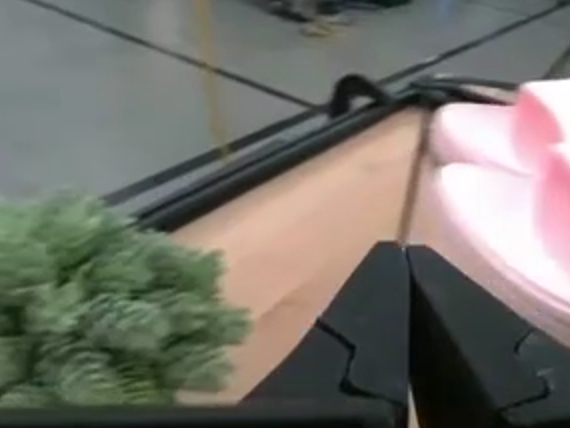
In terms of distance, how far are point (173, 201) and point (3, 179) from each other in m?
1.872

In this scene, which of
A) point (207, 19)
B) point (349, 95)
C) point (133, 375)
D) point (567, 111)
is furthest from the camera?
point (207, 19)

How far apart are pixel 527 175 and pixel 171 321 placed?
166 mm

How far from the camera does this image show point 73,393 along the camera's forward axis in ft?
0.780

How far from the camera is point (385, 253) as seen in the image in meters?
0.101

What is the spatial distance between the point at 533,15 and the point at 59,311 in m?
5.233

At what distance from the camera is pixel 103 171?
2313 millimetres

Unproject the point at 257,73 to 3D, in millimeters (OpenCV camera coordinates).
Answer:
(-135, -722, 3293)

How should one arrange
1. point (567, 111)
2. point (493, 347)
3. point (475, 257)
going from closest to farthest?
1. point (493, 347)
2. point (475, 257)
3. point (567, 111)

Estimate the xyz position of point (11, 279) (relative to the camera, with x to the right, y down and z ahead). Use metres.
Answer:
(-0.098, 0.023, 0.247)

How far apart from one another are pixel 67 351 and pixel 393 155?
0.502m

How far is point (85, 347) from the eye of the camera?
0.809ft

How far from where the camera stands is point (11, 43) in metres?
3.291

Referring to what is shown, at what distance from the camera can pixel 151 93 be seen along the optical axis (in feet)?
9.715

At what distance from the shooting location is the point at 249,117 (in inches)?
112.41

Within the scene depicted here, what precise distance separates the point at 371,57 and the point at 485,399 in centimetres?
377.5

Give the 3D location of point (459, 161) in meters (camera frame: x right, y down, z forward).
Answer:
(0.080, -0.024, 0.287)

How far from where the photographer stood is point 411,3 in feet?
16.084

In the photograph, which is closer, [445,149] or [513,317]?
[513,317]

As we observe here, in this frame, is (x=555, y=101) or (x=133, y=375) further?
(x=555, y=101)

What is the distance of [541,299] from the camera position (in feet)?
0.677

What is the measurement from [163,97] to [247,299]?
2590 millimetres
